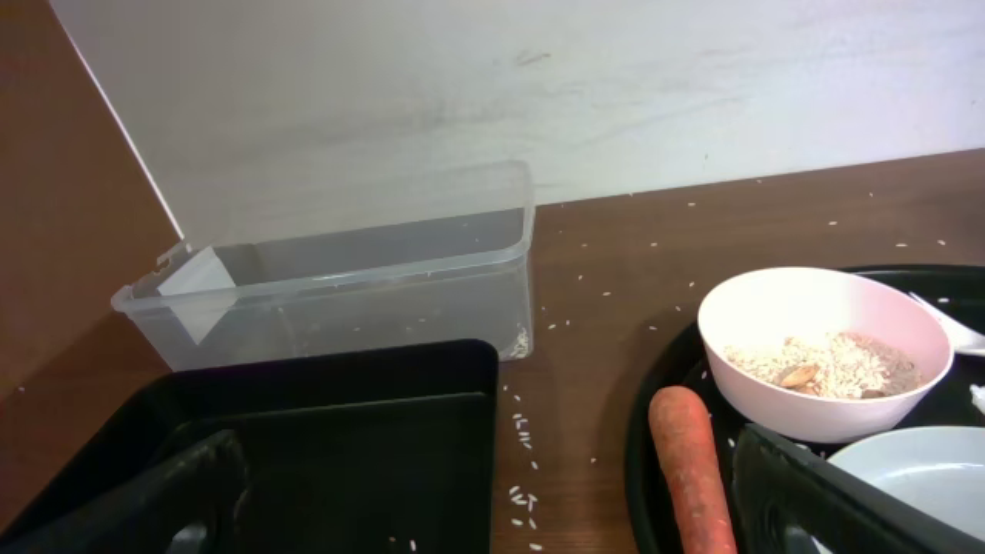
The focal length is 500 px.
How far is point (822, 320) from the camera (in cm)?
31.8
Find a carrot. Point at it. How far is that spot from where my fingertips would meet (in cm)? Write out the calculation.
Where the fingertips would meet: pixel (489, 454), depth ≈ 9.5 cm
Carrot: pixel (688, 471), depth ≈ 24.0 cm
Ahead = object depth - fingertip depth = 24.0 - 9.5 = 14.5 cm
Right of the fingertips ≈ 9.5 cm
Down from the fingertips ≈ 6.0 cm
Total distance = sqrt(ahead^2 + right^2 + down^2) = sqrt(14.5^2 + 9.5^2 + 6.0^2) = 18.3 cm
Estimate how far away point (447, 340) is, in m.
0.338
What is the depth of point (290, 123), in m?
0.605
